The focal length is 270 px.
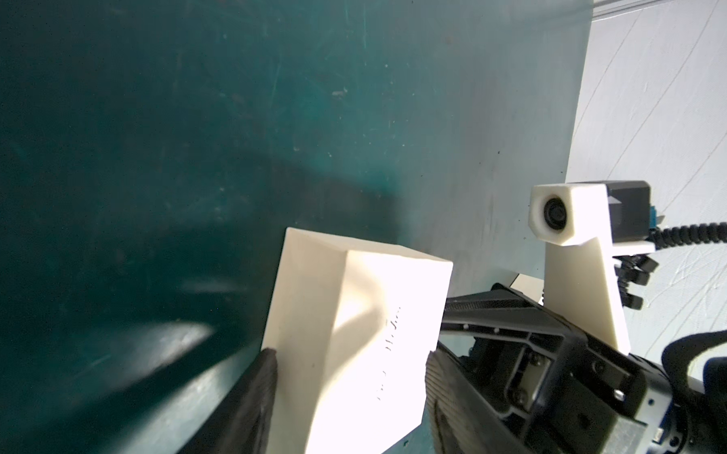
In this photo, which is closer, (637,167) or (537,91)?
(537,91)

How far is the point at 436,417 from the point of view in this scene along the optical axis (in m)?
0.09

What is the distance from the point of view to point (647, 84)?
1.611 ft

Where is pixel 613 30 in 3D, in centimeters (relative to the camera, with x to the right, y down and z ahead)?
(46.3, -34.3, 50.6)

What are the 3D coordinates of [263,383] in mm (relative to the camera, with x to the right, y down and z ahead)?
(-30, 44, 83)

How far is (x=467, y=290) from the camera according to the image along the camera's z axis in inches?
10.24

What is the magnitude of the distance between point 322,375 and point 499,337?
0.12m

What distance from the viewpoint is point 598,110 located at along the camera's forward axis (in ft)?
1.75

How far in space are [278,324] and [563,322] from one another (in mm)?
158

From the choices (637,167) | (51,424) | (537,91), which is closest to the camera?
(51,424)

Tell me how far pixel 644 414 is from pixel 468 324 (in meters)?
0.08

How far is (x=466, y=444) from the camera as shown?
7.0 cm

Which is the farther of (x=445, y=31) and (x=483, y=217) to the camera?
(x=483, y=217)

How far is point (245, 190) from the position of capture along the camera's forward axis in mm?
90

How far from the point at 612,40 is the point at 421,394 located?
0.70 meters

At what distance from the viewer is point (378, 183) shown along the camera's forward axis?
0.14m

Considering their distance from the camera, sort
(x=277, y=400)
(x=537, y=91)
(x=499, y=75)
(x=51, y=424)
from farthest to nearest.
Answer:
(x=537, y=91) > (x=499, y=75) > (x=277, y=400) > (x=51, y=424)

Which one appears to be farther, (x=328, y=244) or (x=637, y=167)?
(x=637, y=167)

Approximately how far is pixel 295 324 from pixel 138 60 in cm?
8.4

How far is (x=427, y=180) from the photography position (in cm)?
17.4

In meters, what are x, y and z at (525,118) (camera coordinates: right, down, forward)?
(0.179, -0.113, 0.303)

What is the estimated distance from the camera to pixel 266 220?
9.8 cm

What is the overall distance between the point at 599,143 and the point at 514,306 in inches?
21.47
